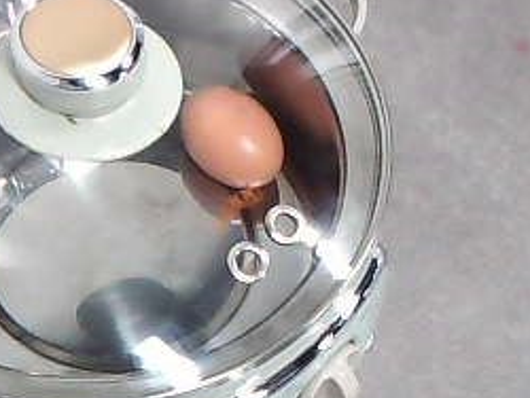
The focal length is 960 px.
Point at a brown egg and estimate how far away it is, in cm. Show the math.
Location: (232, 136)
Edges: (201, 167), (262, 105)
Span in pixels = √((262 - 201)² + (167 - 105)²) = 87 px
Actual span ≈ 4.1 cm
Distance = focal length · actual span / span in pixels = 960 · 4.1 / 87 = 45.2 cm
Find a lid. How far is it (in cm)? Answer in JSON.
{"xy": [77, 142], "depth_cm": 35.7}
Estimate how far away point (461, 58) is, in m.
0.61
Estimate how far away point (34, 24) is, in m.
0.34
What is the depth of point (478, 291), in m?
0.55
